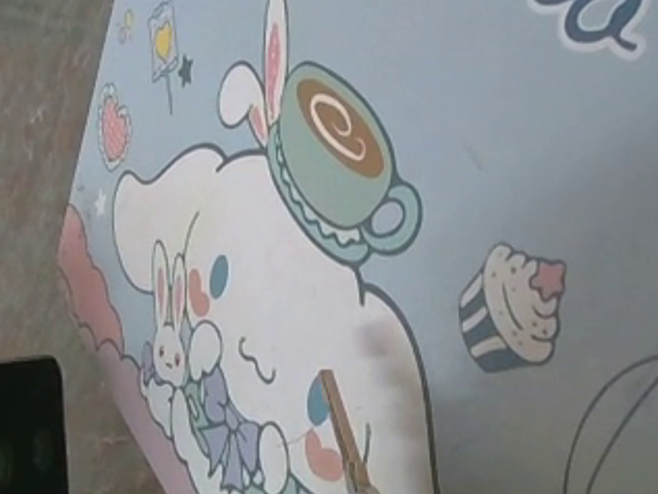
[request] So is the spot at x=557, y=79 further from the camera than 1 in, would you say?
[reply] Yep
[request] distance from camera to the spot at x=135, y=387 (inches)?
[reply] 6.3 in
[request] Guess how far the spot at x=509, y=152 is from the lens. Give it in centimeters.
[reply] 9.0 cm
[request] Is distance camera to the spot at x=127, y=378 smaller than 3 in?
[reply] Nope
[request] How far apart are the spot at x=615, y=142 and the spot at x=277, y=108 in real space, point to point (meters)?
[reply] 0.058 m
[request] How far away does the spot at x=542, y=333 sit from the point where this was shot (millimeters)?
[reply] 87 mm
